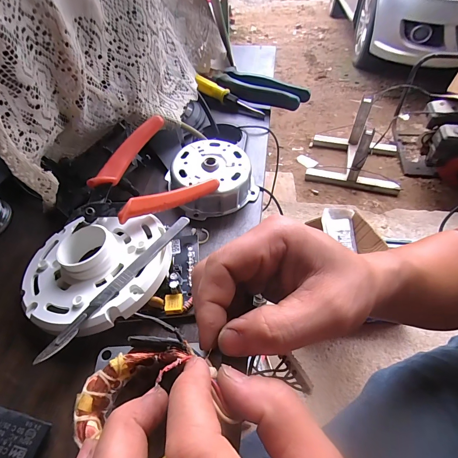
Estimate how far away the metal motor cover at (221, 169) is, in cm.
28.9
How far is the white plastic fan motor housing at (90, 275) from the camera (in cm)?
22.5
